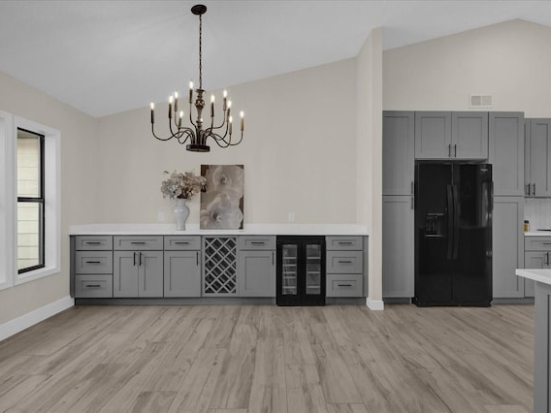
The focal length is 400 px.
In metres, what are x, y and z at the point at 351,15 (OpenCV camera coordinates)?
(0.84, -2.09, 4.41)

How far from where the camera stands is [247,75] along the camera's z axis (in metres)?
5.42

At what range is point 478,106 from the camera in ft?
17.9

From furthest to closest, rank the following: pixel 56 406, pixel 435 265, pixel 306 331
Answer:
1. pixel 435 265
2. pixel 306 331
3. pixel 56 406

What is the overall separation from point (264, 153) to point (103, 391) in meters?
3.70

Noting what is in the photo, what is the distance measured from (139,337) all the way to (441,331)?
9.61 ft

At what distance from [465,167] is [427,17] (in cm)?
183

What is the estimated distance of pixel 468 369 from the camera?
301 centimetres

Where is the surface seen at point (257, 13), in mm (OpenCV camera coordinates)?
(-173, -1874, 3903)

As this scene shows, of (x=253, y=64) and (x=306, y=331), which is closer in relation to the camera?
(x=306, y=331)

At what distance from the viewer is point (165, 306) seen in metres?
5.00

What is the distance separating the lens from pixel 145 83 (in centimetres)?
486

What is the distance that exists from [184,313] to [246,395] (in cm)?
223

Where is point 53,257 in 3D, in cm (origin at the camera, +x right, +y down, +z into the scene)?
(-258, 59, 470)

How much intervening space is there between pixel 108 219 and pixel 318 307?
313 cm

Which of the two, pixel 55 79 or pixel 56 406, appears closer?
pixel 56 406

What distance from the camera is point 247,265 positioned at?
505 centimetres

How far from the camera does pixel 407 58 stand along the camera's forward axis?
215 inches

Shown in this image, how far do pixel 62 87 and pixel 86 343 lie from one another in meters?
2.71

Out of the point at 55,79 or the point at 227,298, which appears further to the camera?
the point at 227,298

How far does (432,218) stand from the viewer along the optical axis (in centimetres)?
491

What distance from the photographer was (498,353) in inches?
132

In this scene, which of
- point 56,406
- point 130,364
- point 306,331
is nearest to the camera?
point 56,406
